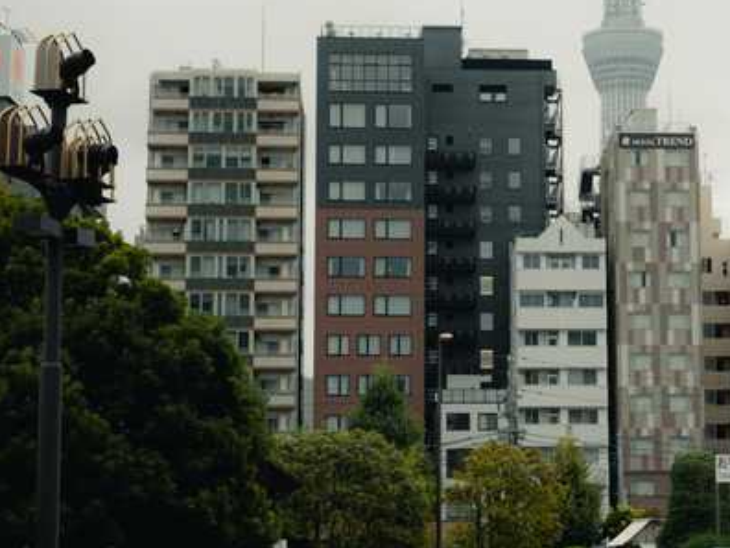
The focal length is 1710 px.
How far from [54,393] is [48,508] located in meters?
1.01

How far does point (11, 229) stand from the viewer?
880 inches

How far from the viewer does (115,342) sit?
2154cm

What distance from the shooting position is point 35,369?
20.5 metres

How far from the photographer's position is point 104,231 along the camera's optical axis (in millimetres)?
23255

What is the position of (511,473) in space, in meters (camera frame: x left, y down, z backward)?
(-4.44, 6.03, -51.75)

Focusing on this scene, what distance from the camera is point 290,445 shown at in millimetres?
50836

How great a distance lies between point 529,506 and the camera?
5156cm

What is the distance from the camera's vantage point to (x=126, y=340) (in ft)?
70.4

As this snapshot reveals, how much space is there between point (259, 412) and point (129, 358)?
221 centimetres

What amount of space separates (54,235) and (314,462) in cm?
3463

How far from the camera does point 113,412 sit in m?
21.0

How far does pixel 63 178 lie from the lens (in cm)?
1660

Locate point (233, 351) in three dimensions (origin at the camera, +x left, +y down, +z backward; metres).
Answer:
(1.68, 0.99, -22.21)

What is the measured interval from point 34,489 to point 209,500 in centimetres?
205

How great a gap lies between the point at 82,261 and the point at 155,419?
2.81 meters

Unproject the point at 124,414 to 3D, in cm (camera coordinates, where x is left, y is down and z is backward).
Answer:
(289, 169, -2108)
